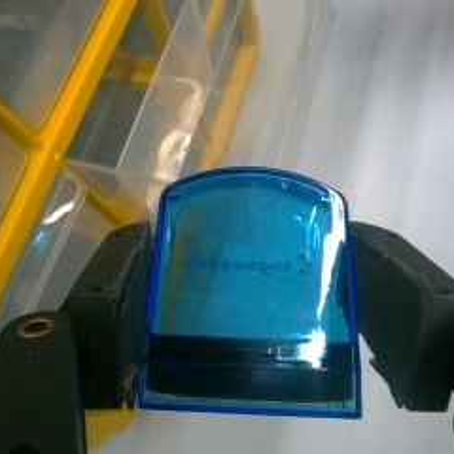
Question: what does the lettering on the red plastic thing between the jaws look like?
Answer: The plastic item between the jaws is blue, not red, and its lettering appears mirrored.

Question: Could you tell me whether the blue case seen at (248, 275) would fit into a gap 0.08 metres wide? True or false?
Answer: true

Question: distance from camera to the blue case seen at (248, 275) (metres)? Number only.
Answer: 0.087

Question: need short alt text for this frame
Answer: Black gripper jaws hold a translucent plastic item beside a rack of clear drawers.

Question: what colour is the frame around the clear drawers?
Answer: Yellow

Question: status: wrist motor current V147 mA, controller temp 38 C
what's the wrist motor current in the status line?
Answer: The wrist motor current is V147 mA.

